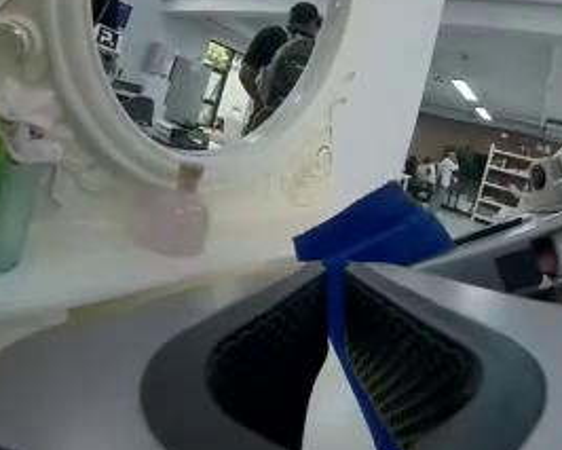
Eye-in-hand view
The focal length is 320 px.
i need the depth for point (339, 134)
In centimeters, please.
67.6 cm

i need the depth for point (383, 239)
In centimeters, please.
17.7 cm

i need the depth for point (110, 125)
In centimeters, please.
33.8 cm

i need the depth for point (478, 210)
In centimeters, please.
482.2 cm

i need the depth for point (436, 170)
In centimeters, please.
487.0 cm

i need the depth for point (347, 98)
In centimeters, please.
64.0 cm

